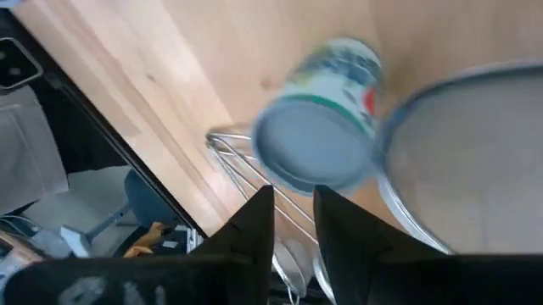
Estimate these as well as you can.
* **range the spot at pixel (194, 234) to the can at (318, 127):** 15 inches
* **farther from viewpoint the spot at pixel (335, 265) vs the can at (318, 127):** the can at (318, 127)
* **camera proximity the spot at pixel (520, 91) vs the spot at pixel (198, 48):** the spot at pixel (520, 91)
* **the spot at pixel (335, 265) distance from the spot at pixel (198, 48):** 8 inches
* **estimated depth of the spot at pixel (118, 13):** 9 inches
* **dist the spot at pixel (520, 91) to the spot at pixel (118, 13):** 11 inches
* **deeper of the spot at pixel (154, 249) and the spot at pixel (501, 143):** the spot at pixel (154, 249)
